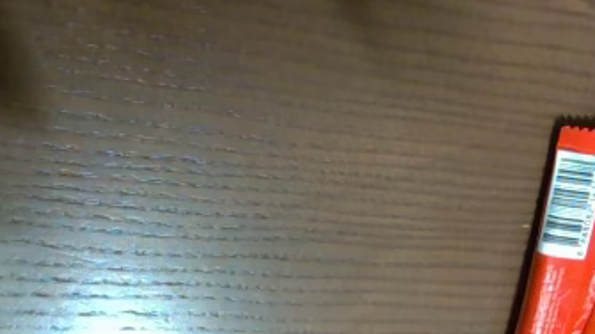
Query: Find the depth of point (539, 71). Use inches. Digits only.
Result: 7
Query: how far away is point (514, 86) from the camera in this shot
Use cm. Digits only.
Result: 17
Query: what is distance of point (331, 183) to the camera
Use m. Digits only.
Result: 0.16
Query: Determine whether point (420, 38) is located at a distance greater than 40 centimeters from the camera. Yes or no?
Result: No.
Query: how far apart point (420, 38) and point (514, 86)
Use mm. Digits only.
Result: 35
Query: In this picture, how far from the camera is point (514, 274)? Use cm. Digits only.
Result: 19
